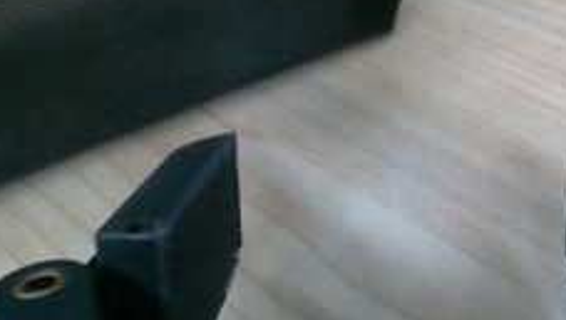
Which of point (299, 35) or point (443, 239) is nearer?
point (443, 239)

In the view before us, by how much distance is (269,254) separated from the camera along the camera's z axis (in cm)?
12.1

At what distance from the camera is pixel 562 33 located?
5.52 inches

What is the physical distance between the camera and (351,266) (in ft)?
0.385

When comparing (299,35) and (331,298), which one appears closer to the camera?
(331,298)

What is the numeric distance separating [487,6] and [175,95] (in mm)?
91

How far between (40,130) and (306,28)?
6.9cm

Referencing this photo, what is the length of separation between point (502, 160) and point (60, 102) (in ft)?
0.344

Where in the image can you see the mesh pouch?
(53,13)

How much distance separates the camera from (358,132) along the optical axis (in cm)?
13.4

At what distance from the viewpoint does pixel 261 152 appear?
0.441 feet

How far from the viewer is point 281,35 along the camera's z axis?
140mm

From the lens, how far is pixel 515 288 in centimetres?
11.0

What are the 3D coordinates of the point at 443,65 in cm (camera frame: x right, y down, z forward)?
(4.3, -2.5, 14.0)

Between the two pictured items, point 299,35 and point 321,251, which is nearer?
point 321,251

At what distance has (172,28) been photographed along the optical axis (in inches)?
5.14

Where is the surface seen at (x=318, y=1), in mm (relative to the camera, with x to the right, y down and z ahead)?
(9, -41, 138)

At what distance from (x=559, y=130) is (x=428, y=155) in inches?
1.33
